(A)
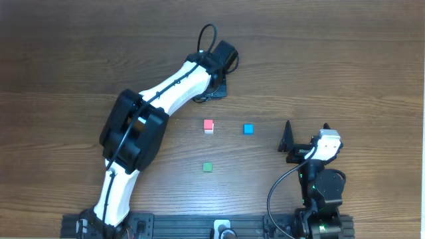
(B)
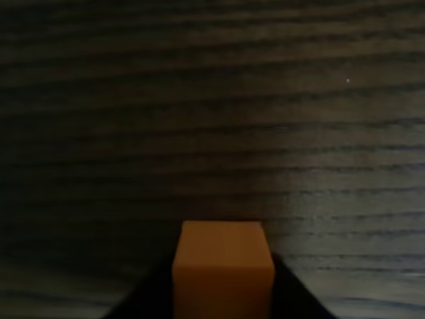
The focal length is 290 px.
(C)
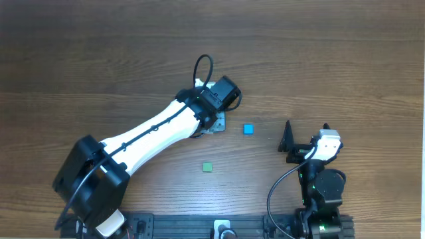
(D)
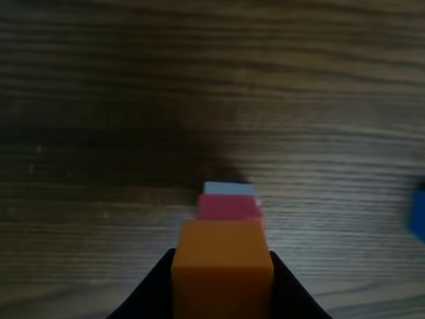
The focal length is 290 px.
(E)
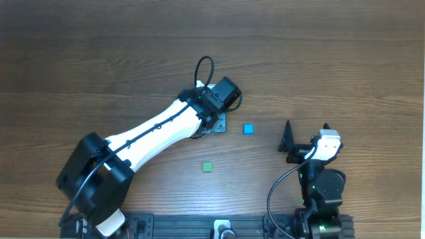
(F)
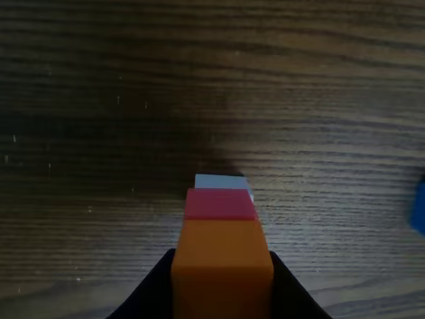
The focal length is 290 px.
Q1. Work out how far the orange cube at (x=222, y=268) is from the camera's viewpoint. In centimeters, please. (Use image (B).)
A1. 7.4 centimetres.

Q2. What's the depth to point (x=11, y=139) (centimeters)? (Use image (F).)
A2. 14.3 centimetres.

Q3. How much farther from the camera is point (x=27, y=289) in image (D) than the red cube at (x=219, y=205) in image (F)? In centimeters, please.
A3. 6.3 centimetres.

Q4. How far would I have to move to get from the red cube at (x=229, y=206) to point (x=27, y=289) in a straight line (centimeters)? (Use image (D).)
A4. 13.8 centimetres.

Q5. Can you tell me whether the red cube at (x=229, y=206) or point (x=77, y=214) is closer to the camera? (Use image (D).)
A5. The red cube at (x=229, y=206).

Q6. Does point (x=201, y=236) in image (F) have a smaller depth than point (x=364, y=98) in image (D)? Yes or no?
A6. Yes.

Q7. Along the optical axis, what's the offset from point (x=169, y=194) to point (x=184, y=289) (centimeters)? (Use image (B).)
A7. -2.2 centimetres.

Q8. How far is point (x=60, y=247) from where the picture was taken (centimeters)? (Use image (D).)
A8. 16.6 centimetres.

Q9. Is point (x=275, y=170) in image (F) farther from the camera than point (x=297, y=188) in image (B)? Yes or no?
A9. Yes.

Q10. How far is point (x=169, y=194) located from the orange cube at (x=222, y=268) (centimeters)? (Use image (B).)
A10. 3.1 centimetres.

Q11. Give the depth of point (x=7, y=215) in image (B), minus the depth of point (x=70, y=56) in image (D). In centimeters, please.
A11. -4.9 centimetres.

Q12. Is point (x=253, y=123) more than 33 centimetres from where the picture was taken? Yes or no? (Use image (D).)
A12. No.

